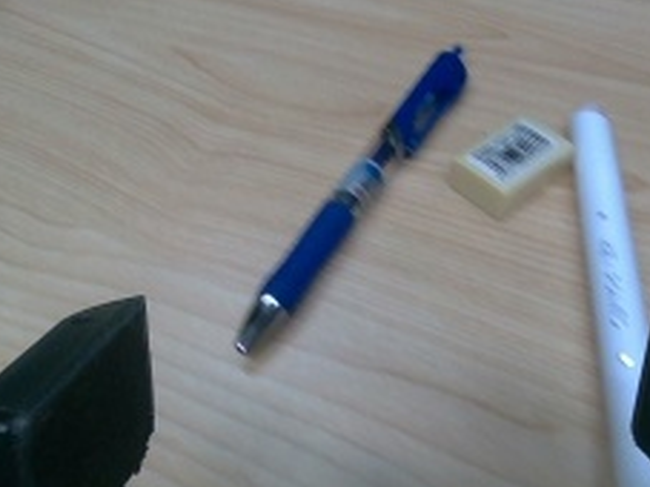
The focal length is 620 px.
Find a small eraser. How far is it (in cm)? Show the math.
Position in the image: (502, 170)
Edges: (468, 197), (550, 130)
Span in pixels = √((550 − 468)² + (197 − 130)²) = 106 px
Actual span ≈ 3.4 cm
Distance = focal length × actual span / span in pixels = 620 × 3.4 / 106 = 19.9 cm
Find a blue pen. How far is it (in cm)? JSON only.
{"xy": [436, 93], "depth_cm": 21.8}
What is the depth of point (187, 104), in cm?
23.7
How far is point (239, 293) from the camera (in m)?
0.184
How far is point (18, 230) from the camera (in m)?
0.204
